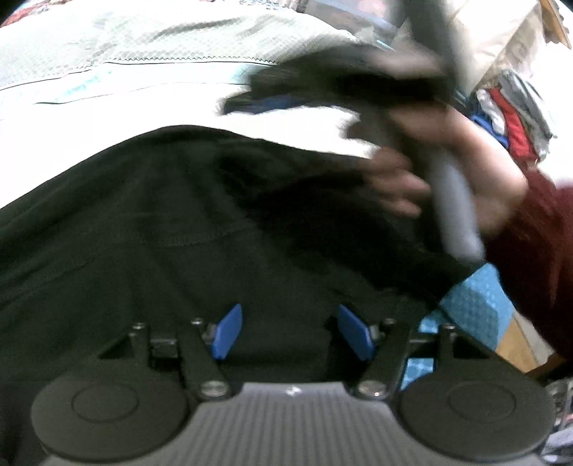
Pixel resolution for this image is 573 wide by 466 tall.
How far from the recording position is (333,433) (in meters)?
0.046

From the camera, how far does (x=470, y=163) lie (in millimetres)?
137

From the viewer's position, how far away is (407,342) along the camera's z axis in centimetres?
8.1

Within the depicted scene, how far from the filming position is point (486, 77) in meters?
0.505

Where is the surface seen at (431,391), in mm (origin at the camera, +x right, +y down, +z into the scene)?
(36, 38, 55)

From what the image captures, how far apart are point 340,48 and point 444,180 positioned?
100mm

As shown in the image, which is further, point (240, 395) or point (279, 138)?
point (279, 138)

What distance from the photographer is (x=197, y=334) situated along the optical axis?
88 millimetres

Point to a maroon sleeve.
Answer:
(530, 244)

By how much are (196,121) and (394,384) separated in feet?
1.111

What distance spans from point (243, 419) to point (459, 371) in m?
0.060

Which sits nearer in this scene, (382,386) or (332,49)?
(382,386)

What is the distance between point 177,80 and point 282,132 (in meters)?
0.225

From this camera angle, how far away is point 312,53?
116 mm

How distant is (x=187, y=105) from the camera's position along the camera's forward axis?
31.5 cm

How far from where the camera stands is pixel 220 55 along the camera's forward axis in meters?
0.418

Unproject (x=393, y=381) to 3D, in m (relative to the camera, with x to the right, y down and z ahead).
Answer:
(0.027, 0.037, 0.062)

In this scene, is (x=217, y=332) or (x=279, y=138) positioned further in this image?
(x=279, y=138)
